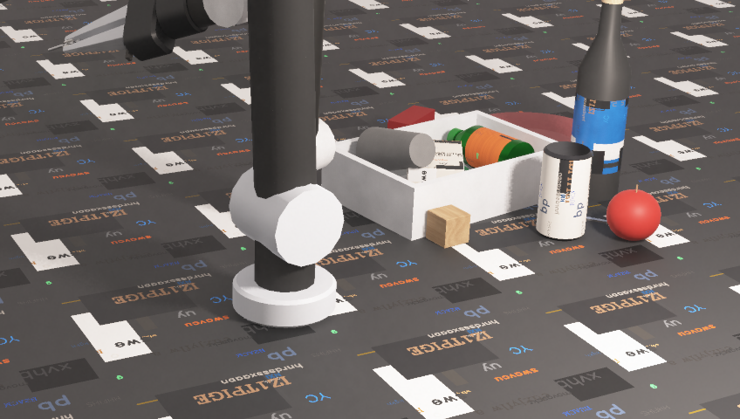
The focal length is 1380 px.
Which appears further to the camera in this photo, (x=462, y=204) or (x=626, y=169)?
(x=626, y=169)

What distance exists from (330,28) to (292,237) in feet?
4.449

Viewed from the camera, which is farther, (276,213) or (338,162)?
(338,162)

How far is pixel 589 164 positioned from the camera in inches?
72.04

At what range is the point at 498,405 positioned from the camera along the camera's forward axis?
1.448 metres

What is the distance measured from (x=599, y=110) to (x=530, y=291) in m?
0.370

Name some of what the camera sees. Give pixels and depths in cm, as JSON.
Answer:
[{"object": "bottle", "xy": [488, 146], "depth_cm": 198.7}, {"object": "cup", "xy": [395, 148], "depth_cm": 189.5}]

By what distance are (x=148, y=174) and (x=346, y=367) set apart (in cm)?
64.2

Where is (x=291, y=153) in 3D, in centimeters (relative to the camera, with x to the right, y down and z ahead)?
(-8.8, -6.2, 153.3)

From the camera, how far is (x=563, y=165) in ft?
5.963

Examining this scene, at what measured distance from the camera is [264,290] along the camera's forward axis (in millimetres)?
1602

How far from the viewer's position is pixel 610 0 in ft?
6.304

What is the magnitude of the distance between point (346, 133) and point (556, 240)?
1.647ft

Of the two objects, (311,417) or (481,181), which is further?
(481,181)

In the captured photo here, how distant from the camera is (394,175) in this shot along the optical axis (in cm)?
185.3

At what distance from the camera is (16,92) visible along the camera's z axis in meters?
2.363

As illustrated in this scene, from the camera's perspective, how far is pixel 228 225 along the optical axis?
1.864 meters

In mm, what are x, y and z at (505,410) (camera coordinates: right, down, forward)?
(141, 209, 1439)
